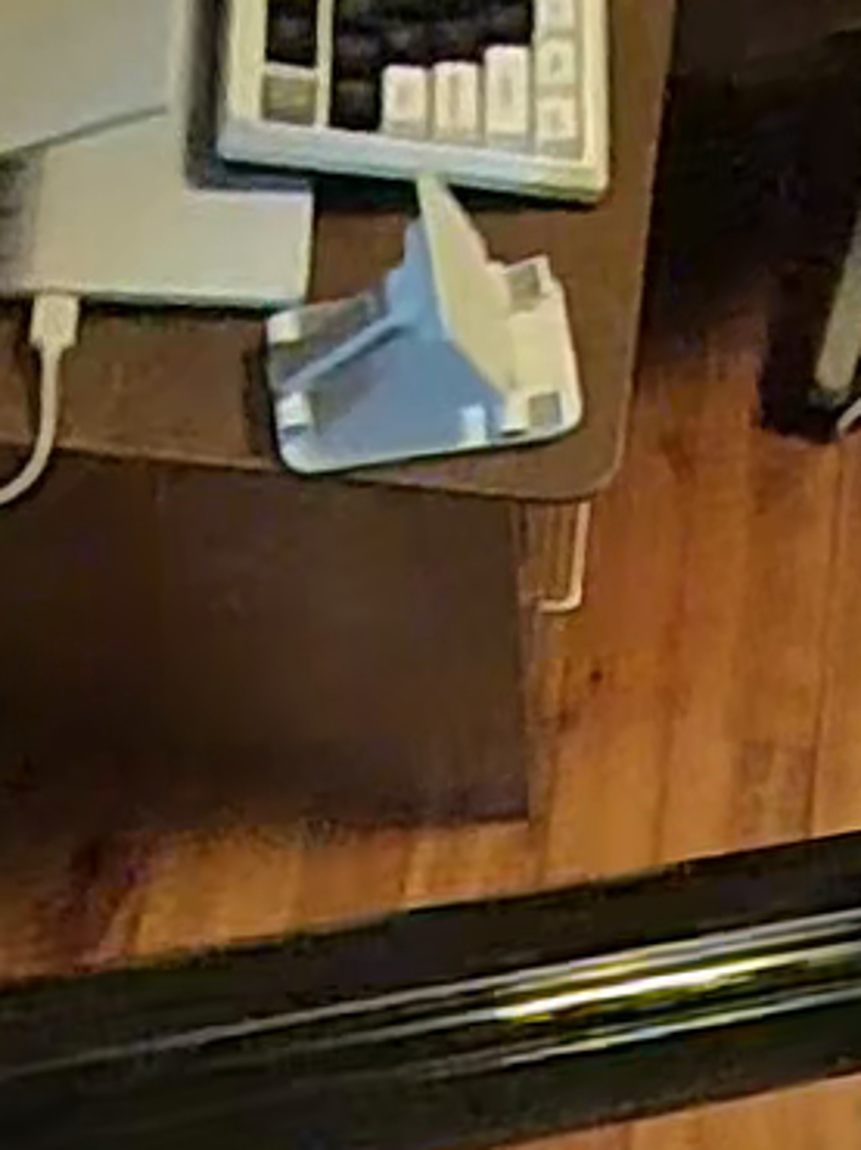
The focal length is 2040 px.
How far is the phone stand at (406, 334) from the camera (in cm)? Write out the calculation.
Opposite edges: (263, 344), (574, 344)
Actual size ≈ 10.8 cm
Size in pixels = 574 − 263 = 311 px
Depth = focal length × actual size / size in pixels = 2040 × 10.8 / 311 = 70.8 cm
